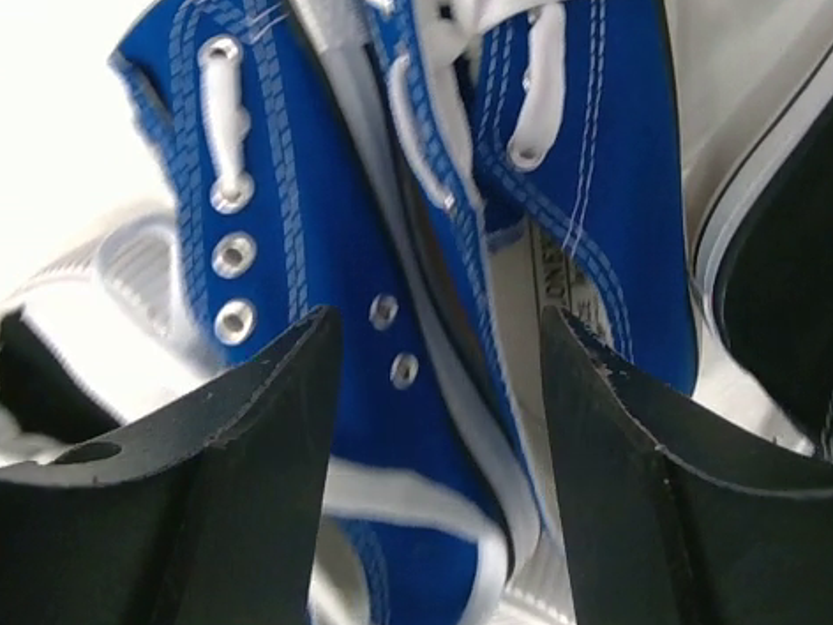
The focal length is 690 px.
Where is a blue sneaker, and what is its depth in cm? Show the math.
Position in the image: (242, 62)
Edge pixels: (182, 265), (398, 189)
Span in the image = √((398 − 182)² + (265 − 189)²) = 229 px
Real span ≈ 5.9 cm
Distance from the camera = focal length × real span / span in the image = 690 × 5.9 / 229 = 17.8 cm
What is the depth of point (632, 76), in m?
0.174
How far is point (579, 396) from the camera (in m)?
0.104
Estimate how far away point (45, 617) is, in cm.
4.6
